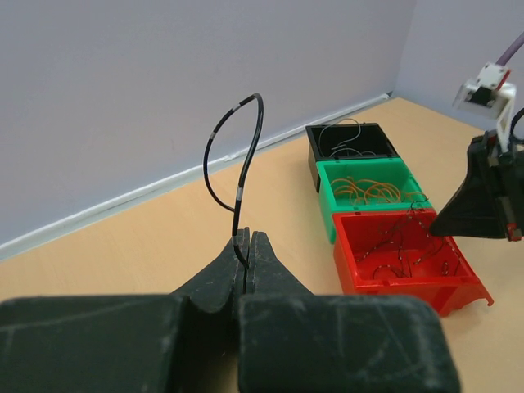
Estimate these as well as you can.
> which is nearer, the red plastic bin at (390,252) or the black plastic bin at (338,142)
the red plastic bin
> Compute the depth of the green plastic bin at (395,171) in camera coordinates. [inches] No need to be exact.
21 inches
